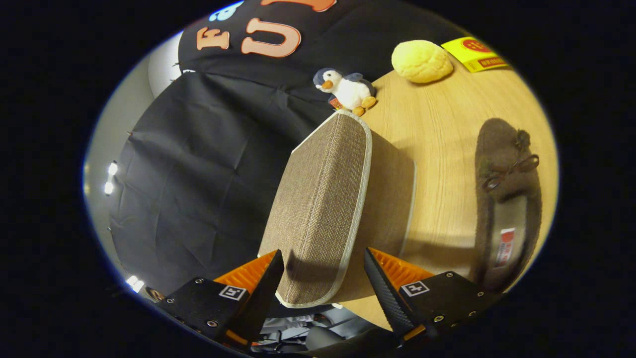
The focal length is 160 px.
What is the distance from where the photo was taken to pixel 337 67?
576 mm

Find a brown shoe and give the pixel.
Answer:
(507, 199)

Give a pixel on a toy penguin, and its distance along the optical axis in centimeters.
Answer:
[346, 89], 44.5 centimeters

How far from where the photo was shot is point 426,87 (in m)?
0.275

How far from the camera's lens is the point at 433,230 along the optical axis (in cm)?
19.5

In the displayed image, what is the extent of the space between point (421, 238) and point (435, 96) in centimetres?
34.6

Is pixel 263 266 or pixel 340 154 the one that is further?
pixel 340 154

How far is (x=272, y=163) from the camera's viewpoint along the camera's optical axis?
0.846 metres

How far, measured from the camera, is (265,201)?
814 millimetres

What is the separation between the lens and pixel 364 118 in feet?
1.623

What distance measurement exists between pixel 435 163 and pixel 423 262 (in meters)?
0.187

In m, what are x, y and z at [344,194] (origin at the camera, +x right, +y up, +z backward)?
(0.020, -0.010, -0.154)

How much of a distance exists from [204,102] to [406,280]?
1211mm

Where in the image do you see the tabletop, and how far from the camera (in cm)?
[441, 125], 23.1 cm

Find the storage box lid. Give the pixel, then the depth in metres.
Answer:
(323, 209), 0.142 metres

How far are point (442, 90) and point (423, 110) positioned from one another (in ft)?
0.281

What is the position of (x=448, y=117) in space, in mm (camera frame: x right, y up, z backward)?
(241, 150, -216)

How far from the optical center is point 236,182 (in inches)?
30.02

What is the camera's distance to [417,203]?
0.241 m

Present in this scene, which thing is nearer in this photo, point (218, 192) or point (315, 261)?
point (315, 261)

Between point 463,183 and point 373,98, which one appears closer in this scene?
point 463,183
